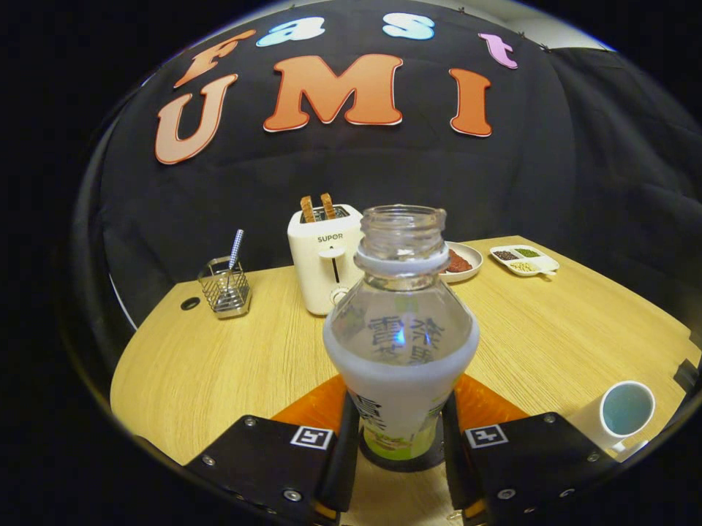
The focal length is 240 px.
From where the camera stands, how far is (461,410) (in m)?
0.08

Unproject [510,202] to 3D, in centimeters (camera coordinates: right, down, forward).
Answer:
(57.6, -26.9, 71.9)

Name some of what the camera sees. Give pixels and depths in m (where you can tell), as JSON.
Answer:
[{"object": "table", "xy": [218, 365], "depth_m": 0.289}, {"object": "cup", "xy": [624, 410]}, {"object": "toaster", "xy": [325, 256], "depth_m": 0.342}, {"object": "bottle", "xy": [399, 343], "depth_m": 0.070}, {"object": "coaster", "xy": [401, 462]}]

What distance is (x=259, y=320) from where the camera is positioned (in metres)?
0.40

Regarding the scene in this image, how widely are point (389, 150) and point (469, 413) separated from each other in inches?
25.76

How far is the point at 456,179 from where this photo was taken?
2.109 feet

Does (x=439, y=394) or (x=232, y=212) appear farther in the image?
(x=232, y=212)

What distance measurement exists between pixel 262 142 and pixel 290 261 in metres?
0.38

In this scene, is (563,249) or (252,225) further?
(563,249)

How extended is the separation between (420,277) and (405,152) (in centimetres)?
63.1

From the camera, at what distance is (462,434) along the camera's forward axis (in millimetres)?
59

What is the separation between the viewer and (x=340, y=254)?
0.34 meters

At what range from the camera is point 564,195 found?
73.4 cm

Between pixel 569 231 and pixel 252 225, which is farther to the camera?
pixel 569 231

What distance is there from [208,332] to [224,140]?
1.732 feet

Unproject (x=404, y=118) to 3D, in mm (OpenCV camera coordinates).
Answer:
(120, -462, 540)

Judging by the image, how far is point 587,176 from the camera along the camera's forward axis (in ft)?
2.15

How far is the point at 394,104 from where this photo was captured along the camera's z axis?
20.32 inches
